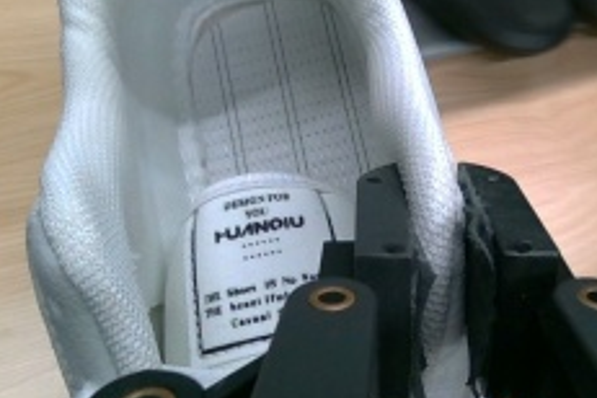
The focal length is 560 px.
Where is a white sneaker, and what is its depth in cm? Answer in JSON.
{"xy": [244, 68], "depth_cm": 18.4}
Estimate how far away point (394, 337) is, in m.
0.08
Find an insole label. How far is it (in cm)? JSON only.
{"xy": [262, 233], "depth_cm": 15.2}
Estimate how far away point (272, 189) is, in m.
0.16
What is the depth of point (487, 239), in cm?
8.8
